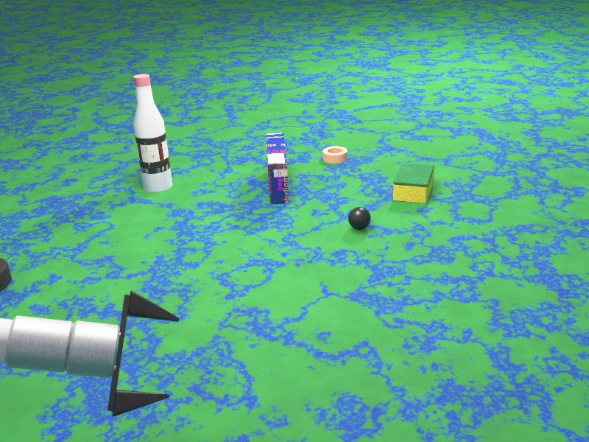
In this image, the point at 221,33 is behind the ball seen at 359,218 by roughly 1.6 metres.
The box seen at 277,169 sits 1.3 metres from the camera.
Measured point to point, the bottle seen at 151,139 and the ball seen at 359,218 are 0.5 metres apart.
